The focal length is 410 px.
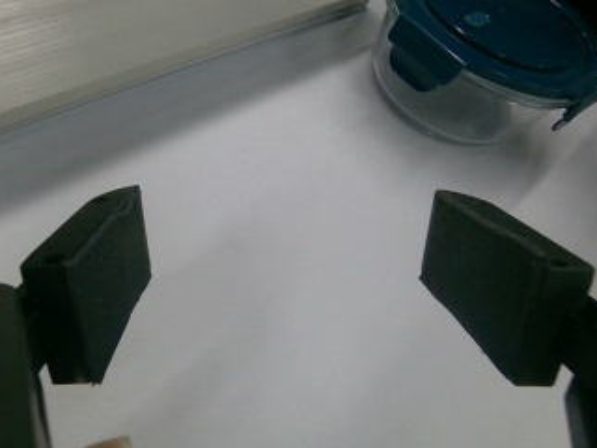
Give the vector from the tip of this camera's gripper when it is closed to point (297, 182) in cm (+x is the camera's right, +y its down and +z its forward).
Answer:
(0.5, -2.0, 13.5)

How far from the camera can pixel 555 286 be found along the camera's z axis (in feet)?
0.26

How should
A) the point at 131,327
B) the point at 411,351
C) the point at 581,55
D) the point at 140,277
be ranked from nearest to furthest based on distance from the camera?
the point at 140,277
the point at 131,327
the point at 411,351
the point at 581,55

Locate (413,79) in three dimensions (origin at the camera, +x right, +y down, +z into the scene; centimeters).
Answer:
(7.2, -9.2, 26.4)

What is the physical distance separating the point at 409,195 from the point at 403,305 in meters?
0.08

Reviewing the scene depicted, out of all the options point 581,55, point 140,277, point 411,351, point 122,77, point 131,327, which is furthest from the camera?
point 581,55

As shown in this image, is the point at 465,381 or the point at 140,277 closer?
the point at 140,277

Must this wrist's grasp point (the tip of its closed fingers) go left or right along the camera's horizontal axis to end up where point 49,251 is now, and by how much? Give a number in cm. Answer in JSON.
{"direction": "left", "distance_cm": 4.0}

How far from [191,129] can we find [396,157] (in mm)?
138

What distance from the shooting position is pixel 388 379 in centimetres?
19.5

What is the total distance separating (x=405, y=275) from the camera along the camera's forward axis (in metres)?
0.23

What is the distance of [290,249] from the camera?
0.708 feet

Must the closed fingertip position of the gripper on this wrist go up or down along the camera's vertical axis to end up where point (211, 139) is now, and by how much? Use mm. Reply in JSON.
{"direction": "up", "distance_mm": 46}

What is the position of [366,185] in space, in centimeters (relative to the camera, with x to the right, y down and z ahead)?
(4.2, -2.4, 25.9)

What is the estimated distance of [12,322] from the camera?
0.06 meters

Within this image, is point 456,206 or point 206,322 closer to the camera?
point 456,206

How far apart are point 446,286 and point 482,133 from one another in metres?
0.23

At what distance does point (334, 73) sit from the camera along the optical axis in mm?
310

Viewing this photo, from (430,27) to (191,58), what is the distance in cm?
14.8

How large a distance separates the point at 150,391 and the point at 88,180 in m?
0.11

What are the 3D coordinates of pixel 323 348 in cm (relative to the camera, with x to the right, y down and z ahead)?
(1.1, 5.8, 19.2)

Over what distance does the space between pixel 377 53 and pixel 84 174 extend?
22.5cm

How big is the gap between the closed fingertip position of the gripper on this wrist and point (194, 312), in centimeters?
9.6

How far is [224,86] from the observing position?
10.46 inches

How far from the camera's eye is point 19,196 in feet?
0.60

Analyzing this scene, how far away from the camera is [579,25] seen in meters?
0.29

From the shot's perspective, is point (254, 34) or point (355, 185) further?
point (254, 34)
